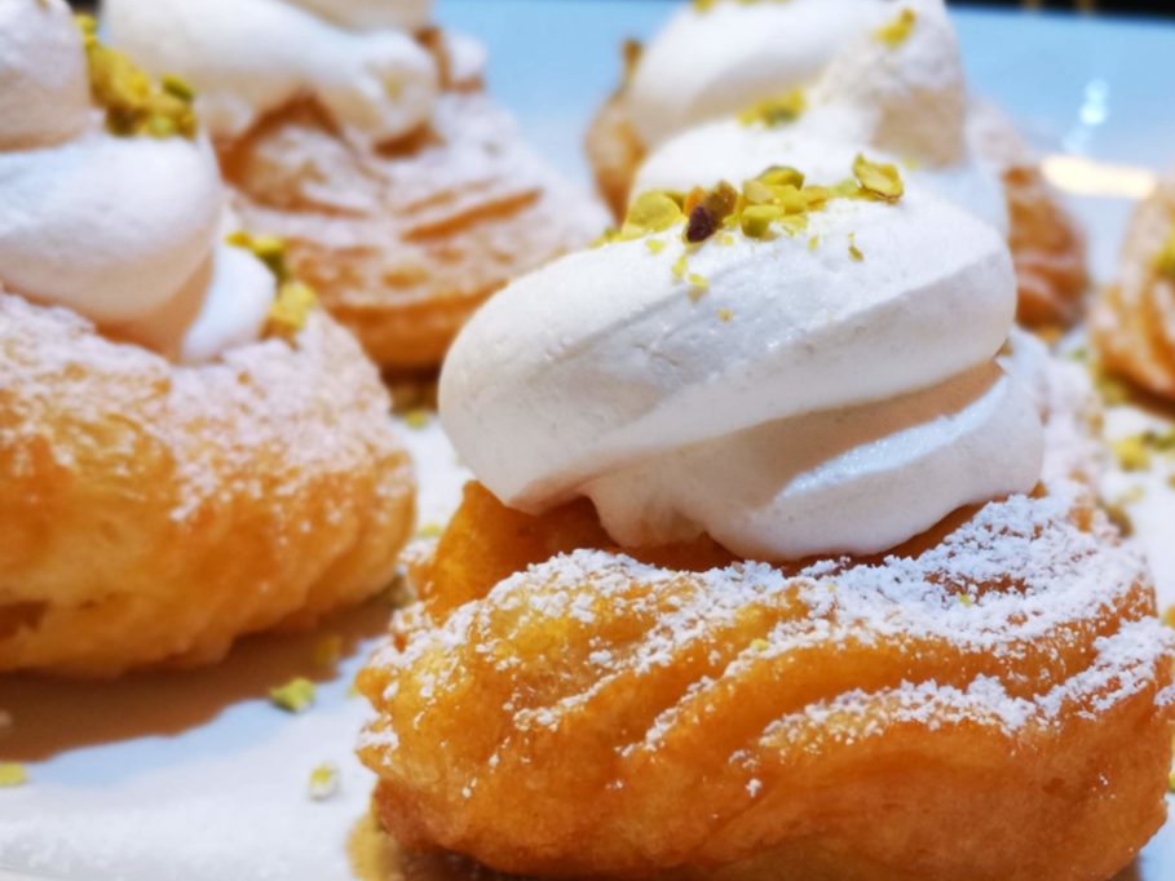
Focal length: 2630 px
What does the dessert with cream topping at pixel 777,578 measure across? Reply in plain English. 73 millimeters
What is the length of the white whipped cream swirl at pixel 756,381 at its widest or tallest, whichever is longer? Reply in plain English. It's about 49 millimeters long.
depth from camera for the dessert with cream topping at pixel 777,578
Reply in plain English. It's roughly 225 millimeters from the lens.
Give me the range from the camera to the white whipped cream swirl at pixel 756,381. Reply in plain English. The camera is 222 millimeters from the white whipped cream swirl at pixel 756,381.
